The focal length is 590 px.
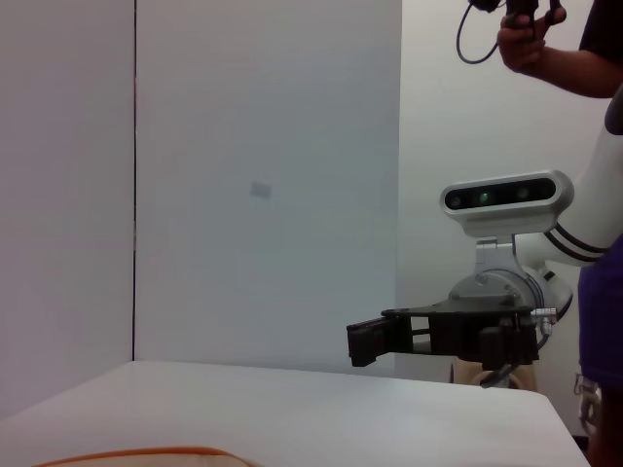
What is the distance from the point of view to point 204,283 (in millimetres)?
811

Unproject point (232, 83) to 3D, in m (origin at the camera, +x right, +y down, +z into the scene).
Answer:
(-0.096, -0.202, 0.783)

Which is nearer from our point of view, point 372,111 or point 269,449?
point 269,449

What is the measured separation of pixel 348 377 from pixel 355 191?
0.785 feet

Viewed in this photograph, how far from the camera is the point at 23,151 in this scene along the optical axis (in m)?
0.623

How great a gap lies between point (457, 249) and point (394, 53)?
1.062m

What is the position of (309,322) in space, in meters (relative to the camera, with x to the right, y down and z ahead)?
(0.005, 0.115, 0.786)

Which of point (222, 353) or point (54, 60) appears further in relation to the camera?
point (222, 353)

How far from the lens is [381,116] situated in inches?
29.63

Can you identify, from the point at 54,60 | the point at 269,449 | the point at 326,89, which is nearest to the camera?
the point at 269,449

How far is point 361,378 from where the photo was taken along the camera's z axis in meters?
0.751

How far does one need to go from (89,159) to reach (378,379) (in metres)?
0.447

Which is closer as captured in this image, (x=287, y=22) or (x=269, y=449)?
(x=269, y=449)

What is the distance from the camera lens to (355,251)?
76.7 centimetres

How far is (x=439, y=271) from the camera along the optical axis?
1.734 m

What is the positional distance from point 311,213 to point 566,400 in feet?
4.075

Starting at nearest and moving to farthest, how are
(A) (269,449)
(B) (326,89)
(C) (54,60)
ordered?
(A) (269,449) → (C) (54,60) → (B) (326,89)

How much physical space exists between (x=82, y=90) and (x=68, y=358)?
0.318 metres

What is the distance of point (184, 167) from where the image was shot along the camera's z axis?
0.805 meters

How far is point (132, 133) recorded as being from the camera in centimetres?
80.7

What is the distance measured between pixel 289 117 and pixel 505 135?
108.6 centimetres

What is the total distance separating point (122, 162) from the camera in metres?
0.785

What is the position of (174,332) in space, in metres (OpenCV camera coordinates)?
(-0.180, 0.133, 0.824)
